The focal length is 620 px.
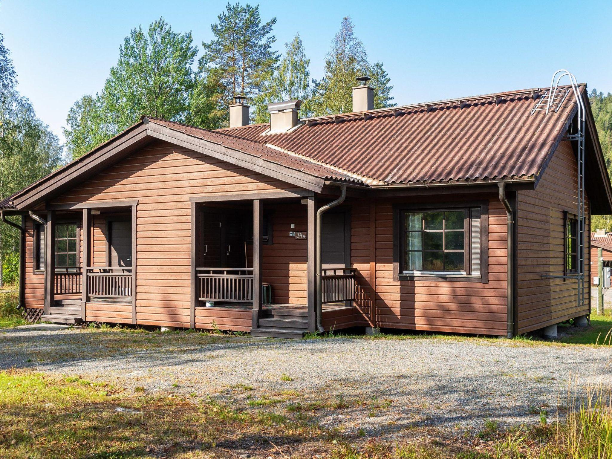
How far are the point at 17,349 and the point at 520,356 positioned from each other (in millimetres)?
8352

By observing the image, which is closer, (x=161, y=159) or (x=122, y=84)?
(x=161, y=159)

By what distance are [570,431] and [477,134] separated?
29.0ft

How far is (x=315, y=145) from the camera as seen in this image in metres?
15.0

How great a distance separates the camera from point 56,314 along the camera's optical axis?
1514 centimetres

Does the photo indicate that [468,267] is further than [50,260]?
No

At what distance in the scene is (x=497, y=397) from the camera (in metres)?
6.38

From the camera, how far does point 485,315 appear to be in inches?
445

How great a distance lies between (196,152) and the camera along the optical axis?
13055 mm

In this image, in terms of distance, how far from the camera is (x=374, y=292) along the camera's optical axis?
40.9 ft

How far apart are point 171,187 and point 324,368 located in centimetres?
677

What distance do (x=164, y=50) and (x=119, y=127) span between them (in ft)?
16.1

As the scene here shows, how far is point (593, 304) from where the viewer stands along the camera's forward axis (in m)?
26.6

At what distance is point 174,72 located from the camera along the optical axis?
111 feet

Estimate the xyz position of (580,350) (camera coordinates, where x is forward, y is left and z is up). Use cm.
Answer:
(979, -435, -193)

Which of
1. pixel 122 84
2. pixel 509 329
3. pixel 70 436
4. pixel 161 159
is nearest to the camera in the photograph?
pixel 70 436

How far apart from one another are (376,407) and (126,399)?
8.80 ft

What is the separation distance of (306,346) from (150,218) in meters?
5.49

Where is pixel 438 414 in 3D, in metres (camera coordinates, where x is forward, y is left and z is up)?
(5.73, -1.23, -1.72)

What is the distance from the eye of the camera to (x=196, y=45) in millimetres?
34562

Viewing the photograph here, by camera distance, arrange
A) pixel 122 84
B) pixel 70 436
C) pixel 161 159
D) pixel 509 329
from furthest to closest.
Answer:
1. pixel 122 84
2. pixel 161 159
3. pixel 509 329
4. pixel 70 436

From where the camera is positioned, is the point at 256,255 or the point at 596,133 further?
the point at 596,133

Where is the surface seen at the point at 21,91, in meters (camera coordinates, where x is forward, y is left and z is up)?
(32.81, 15.14, 7.33)
